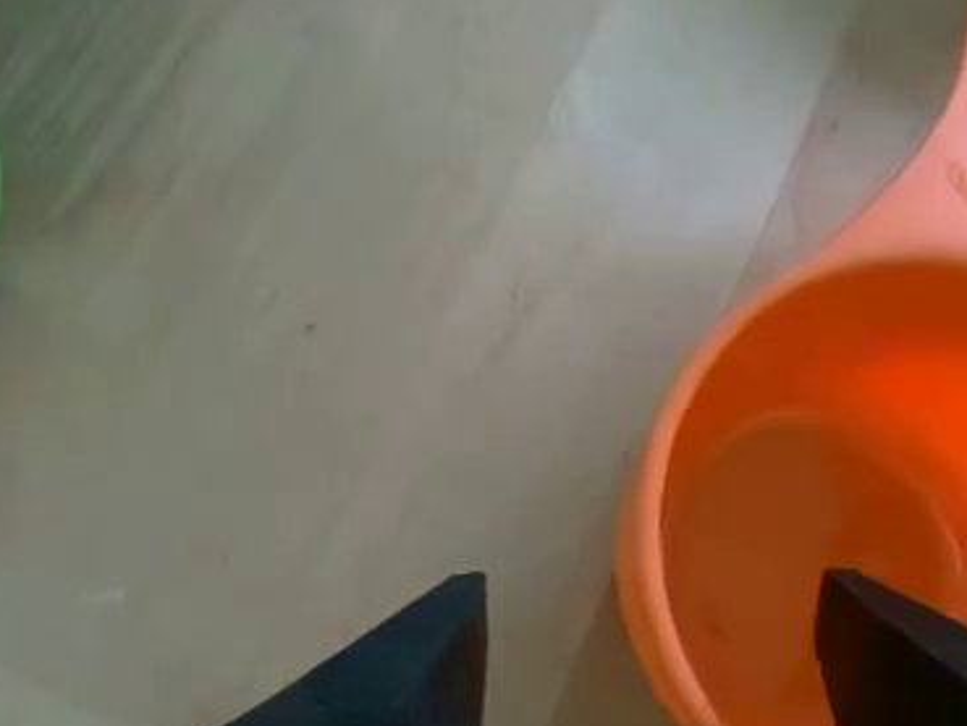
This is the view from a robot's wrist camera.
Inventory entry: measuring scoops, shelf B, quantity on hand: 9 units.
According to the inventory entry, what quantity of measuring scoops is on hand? 9 units
Camera view: the orange cup at pixel (x=963, y=551) left or right of the gripper? right
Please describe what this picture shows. The picture shows a close view of an orange, cup-like container on a pale, marked surface, with two dark gripper fingers at the bottom edge.
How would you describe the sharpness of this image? The image is rather soft and blurry, with little fine detail.
Need depth of the orange cup at pixel (x=963, y=551) from the camera. Report lengths in centimeters. Leave out the unit. 14.5
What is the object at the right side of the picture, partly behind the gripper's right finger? An orange cup-like container
